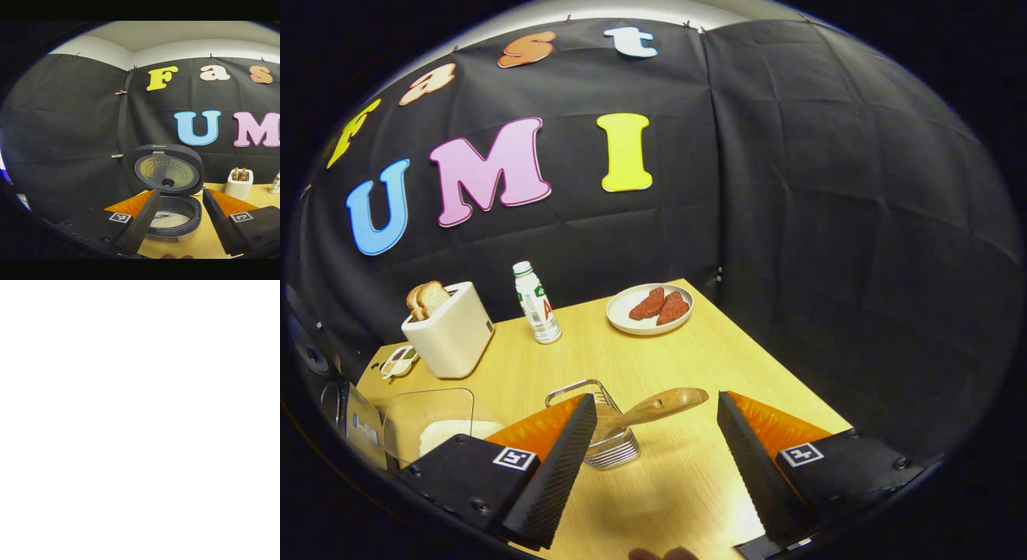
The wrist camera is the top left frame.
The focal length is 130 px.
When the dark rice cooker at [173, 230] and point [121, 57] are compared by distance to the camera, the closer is the dark rice cooker at [173, 230].
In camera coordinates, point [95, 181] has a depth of 1.000 meters.
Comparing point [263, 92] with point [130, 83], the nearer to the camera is point [263, 92].
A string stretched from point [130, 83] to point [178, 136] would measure 0.784 meters.
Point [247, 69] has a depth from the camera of 0.511 meters.
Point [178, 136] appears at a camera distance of 0.858 meters.
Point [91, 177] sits 0.980 meters from the camera.
